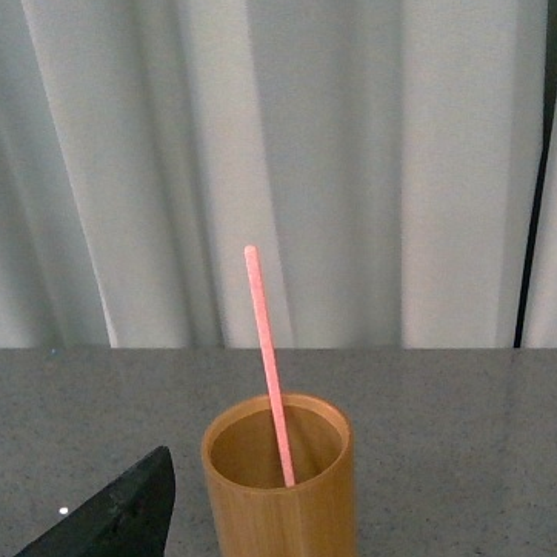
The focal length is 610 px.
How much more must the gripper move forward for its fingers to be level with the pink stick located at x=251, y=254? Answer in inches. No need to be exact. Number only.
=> 10
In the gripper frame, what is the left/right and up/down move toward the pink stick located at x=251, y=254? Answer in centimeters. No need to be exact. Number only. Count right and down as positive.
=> -7, 7
